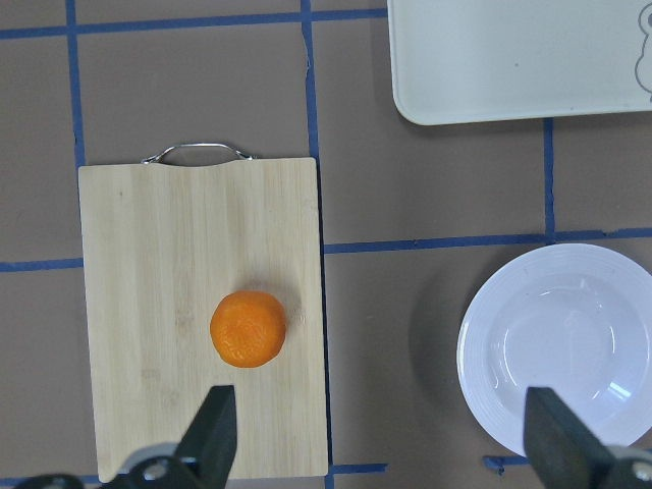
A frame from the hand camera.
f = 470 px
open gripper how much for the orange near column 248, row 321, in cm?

Approx. 6.9 cm

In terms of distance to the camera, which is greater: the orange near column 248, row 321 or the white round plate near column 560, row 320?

The white round plate

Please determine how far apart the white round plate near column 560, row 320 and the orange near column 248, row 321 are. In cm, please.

Approx. 32.2 cm

